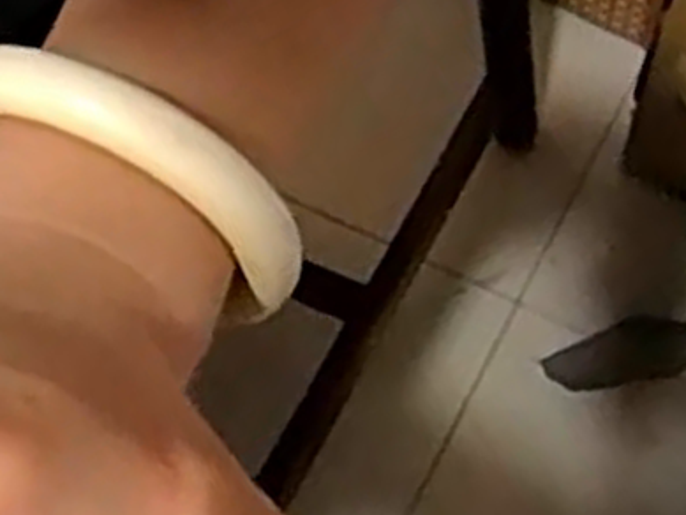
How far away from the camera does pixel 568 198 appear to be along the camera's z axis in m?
1.068

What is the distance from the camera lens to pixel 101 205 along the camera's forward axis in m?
0.233

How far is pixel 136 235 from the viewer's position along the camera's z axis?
0.770 feet

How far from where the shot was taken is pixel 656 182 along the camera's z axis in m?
1.030

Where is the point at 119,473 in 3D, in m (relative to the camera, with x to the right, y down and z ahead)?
(-0.025, 0.024, 0.160)

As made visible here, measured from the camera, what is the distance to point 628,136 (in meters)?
1.048

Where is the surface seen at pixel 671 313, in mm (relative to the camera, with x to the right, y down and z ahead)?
(248, 42, 1015)

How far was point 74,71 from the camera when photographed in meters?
0.234

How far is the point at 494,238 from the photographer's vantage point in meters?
1.077

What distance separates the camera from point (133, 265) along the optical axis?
0.231m

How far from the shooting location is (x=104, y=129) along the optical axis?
0.765 feet

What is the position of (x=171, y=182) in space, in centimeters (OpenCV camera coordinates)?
(-2.9, -1.3, 23.3)
